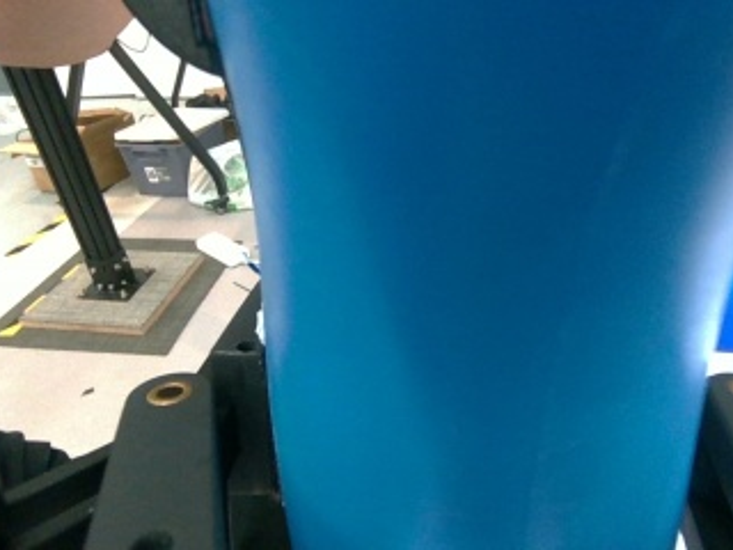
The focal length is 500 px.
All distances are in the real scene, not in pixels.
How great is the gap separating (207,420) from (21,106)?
5.305ft

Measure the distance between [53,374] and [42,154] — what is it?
60.8cm

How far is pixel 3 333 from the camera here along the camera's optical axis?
1539 millimetres

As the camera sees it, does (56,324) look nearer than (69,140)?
No

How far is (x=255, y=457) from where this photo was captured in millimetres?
80

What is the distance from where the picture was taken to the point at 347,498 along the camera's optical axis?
0.06m

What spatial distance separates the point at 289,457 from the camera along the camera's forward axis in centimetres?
6.7

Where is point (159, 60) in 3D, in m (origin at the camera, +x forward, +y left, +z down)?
(2.891, 1.191, -1.236)

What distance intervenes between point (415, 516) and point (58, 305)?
6.055ft

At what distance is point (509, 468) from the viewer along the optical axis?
53mm

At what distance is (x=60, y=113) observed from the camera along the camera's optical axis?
1.38 meters

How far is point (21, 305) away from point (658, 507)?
197.9 centimetres

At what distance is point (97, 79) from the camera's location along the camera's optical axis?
3.44 metres

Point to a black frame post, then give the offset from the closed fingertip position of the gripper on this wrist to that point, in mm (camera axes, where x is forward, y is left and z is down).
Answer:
(69, 161), offset (1311, 847, -327)

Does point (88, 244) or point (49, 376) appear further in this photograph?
point (88, 244)

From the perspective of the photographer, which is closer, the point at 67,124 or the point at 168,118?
the point at 67,124

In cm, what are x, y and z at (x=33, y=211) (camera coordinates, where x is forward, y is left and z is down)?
(230.9, 152.0, -28.9)

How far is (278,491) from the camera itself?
0.08 meters
